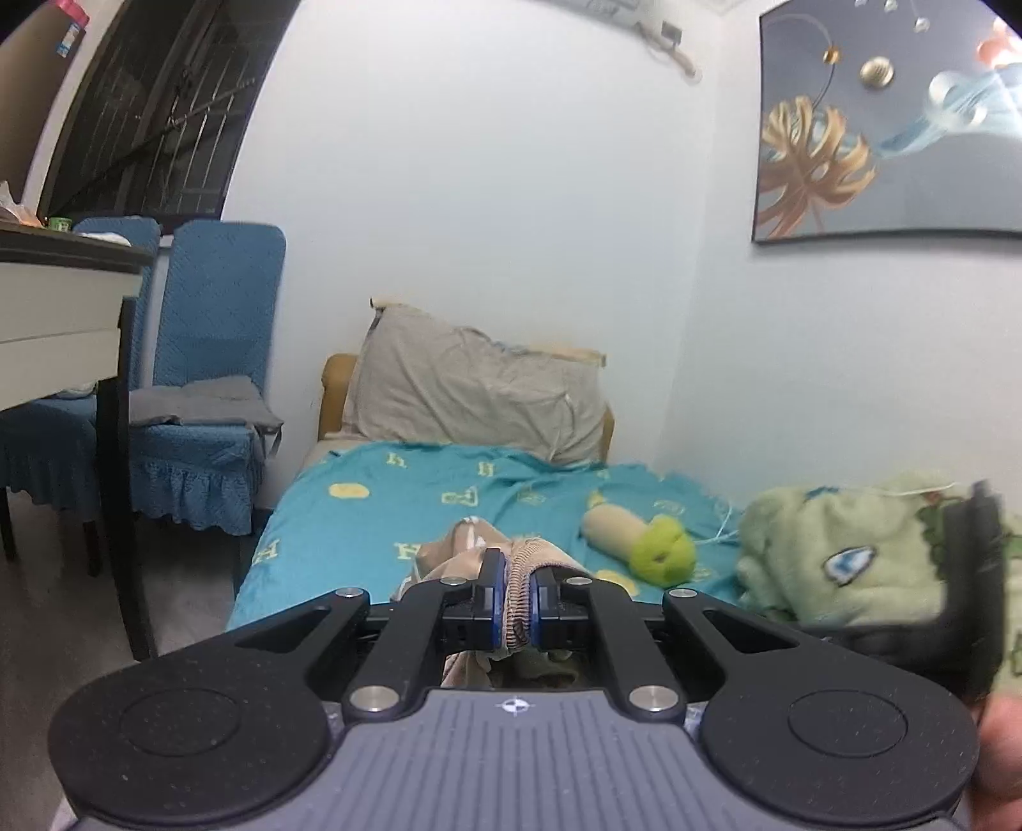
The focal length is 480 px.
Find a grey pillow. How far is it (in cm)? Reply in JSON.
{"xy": [431, 382], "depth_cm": 113.8}
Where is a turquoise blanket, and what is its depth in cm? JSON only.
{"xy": [352, 520], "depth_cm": 67.4}
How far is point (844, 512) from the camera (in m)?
0.515
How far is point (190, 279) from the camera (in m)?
1.050
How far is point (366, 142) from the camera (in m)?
1.143
